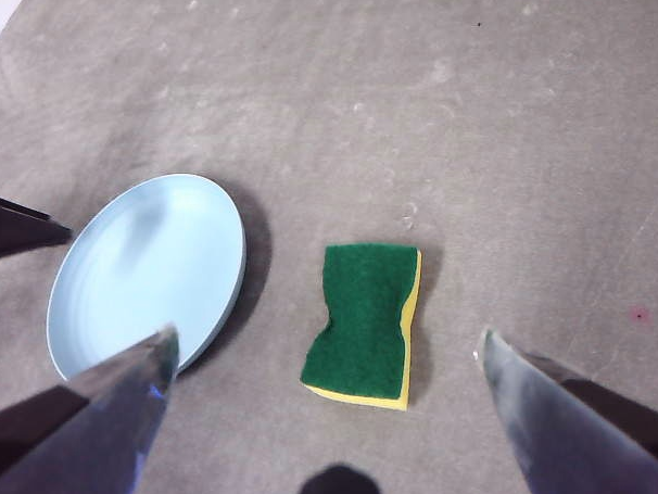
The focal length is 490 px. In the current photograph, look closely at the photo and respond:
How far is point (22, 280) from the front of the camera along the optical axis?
523 millimetres

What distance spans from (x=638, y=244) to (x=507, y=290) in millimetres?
81

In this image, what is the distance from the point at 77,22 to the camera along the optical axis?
731mm

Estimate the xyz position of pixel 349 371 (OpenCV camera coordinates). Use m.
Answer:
(0.012, 0.077, 0.302)

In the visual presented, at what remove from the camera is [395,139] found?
0.41m

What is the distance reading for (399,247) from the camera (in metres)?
0.33

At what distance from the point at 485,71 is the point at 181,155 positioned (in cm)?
30.4

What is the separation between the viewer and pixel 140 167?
20.64 inches

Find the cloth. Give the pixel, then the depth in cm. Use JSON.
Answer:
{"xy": [362, 318], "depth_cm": 31.4}

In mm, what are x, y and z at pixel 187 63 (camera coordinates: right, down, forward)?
(-165, -214, 572)

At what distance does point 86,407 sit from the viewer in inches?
3.48

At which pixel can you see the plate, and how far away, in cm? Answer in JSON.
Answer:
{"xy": [151, 269], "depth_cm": 44.7}

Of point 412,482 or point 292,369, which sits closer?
point 412,482

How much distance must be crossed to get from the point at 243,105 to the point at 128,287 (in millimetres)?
211

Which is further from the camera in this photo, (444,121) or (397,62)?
(397,62)

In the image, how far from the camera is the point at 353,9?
1.636 ft

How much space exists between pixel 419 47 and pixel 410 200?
0.518 ft

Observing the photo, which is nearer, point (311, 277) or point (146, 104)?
point (311, 277)

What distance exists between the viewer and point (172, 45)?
60.2 cm
